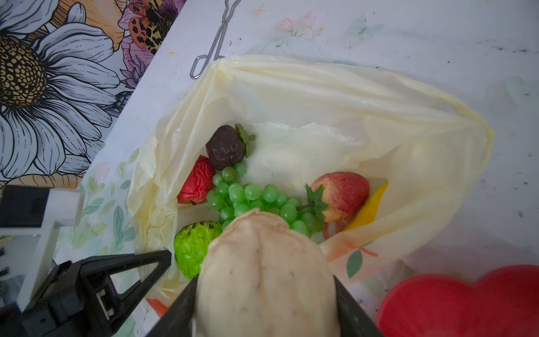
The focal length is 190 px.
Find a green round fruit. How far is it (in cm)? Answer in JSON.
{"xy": [193, 238], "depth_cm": 21.4}
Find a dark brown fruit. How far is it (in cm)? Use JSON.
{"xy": [225, 146], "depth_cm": 24.7}
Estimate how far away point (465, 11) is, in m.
0.25
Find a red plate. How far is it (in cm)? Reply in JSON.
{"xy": [435, 305], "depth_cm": 15.0}
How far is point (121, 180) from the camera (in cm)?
36.0
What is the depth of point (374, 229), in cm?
15.2
